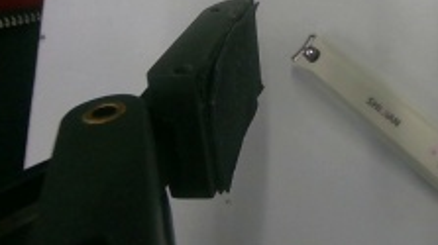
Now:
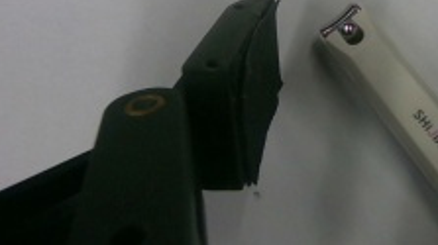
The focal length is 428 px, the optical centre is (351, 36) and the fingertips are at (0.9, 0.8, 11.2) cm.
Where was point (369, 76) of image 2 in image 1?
[329, 82]
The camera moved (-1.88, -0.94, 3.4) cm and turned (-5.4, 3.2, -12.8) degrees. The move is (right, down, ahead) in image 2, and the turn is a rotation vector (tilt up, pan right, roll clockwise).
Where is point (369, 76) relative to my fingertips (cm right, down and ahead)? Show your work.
In image 1: (329, 82)
Lens distortion: small
With the camera's turn undone = (329, 82) rotated by (5.4, -3.2, 12.8) degrees = (300, 33)
Parallax in x = 300 - 369 = -69 px
Pixels from centre = 300 - 351 = -51 px
Depth = (focal length · move right - pixels from centre · move ahead) / parallax = (428 · (-1.88) - (-51) · 3.4) / (-69) = (-804.64 - (-173.4)) / (-69) = -631.24 / (-69) = 9.1 cm
Right of the camera = (x - centre x) · depth / focal length = (369 - 351) · 9.1 / 428 = 0.4 cm
Down from the camera = (y - centre y) · depth / focal length = (76 - 36) · 9.1 / 428 = 0.9 cm
From the fingertips = (right, down, depth) - fingertips = (0.4, 0.9, 9.1) - (0.9, 0.8, 11.2) = (-0.5, 0.1, -2.1) cm
If I closed now, would that point be between the fingertips? yes
